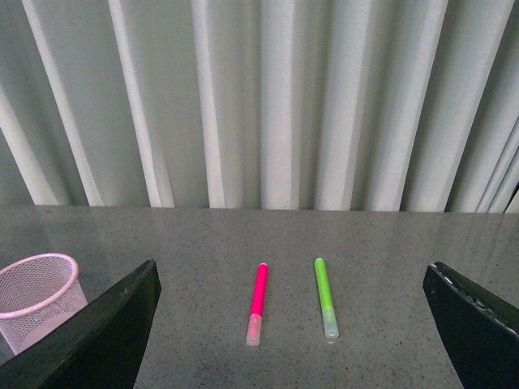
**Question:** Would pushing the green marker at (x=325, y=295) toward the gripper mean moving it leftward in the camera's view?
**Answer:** yes

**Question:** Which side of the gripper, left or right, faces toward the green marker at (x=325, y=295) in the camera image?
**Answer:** right

